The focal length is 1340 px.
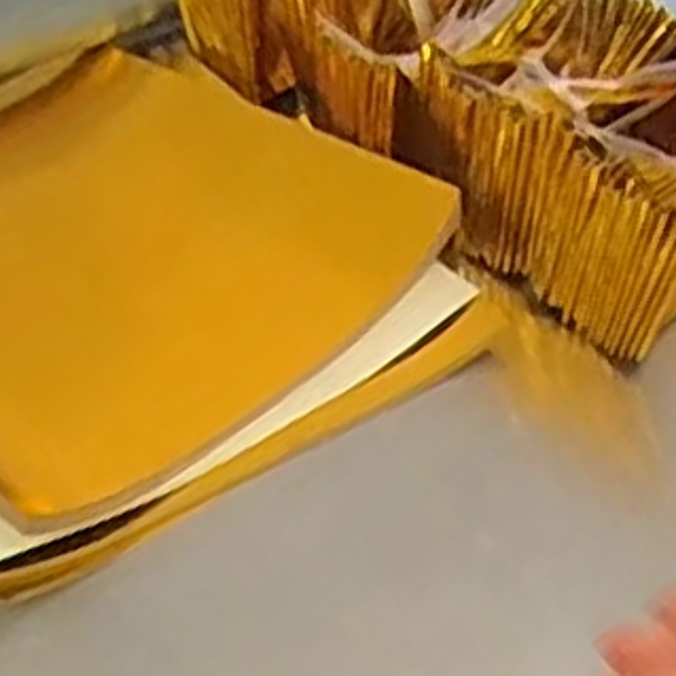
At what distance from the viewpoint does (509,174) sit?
0.497 meters

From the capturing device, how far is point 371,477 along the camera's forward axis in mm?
451

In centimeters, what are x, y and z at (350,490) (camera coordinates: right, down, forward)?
(0.4, 5.1, 44.8)

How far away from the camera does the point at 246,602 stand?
41.6cm

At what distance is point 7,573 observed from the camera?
0.414 metres

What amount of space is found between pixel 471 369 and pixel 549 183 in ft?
0.239

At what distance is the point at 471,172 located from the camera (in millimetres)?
514

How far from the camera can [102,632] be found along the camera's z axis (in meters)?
0.407

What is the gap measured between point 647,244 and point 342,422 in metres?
0.121

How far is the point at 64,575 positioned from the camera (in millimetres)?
418

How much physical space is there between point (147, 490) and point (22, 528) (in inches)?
1.64

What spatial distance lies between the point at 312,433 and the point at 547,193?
12.2cm

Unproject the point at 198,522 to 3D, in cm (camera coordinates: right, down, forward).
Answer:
(-4.5, 6.0, 43.5)

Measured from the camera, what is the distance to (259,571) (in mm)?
426

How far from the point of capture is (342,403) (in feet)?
1.527

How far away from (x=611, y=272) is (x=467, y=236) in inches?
3.25

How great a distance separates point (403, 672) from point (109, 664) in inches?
3.44

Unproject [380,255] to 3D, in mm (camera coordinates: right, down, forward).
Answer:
(16, -31, 501)
